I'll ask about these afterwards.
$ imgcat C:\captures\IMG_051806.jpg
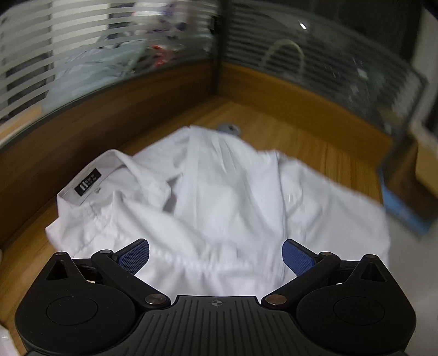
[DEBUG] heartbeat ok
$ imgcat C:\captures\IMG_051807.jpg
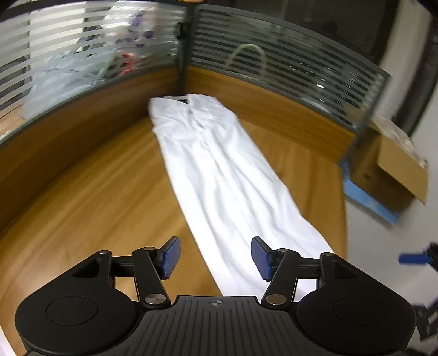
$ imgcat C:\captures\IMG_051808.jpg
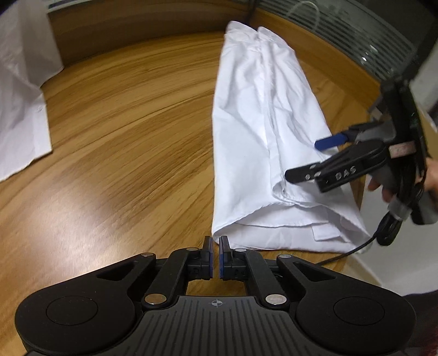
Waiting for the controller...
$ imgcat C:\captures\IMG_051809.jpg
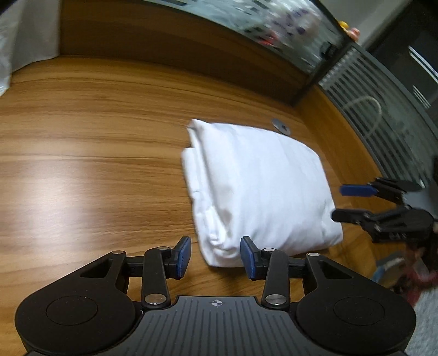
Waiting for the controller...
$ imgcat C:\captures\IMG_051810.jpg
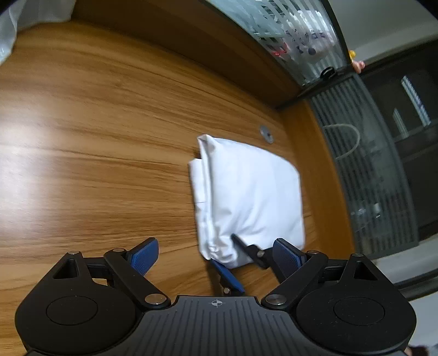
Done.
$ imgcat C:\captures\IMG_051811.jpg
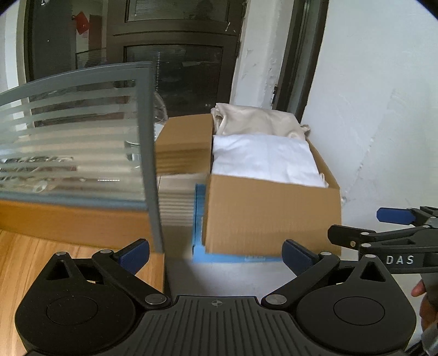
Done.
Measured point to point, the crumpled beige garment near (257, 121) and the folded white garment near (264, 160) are 18 centimetres apart.
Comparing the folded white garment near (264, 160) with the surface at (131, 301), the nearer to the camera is the surface at (131, 301).
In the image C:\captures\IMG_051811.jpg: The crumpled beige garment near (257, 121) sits 57 centimetres from the camera.
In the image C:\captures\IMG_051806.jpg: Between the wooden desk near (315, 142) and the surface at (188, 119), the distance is 33 centimetres.
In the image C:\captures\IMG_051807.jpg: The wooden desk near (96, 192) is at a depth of 32 centimetres.
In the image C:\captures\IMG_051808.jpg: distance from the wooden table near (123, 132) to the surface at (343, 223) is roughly 30 centimetres
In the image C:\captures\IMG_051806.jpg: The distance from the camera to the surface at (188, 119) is 48 centimetres.
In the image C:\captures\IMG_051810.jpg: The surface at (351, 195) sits 51 centimetres from the camera.
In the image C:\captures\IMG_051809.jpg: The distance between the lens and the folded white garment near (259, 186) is 21 centimetres.
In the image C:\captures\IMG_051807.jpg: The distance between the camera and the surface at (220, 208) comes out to 32 centimetres.
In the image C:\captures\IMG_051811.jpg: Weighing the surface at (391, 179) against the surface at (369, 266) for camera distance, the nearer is the surface at (369, 266).
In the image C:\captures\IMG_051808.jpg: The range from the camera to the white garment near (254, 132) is 28 centimetres.
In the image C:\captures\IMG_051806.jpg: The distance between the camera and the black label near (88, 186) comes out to 28 centimetres.
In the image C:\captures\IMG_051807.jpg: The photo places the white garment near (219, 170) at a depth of 37 centimetres.
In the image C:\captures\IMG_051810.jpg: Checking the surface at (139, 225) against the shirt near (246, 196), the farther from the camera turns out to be the shirt near (246, 196).
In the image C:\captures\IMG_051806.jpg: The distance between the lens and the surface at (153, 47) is 33 centimetres.
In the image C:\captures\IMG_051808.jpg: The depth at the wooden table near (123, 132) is 23 centimetres.
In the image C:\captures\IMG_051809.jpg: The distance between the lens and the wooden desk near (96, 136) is 21 centimetres.
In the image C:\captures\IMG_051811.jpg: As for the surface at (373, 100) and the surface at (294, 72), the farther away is the surface at (294, 72).
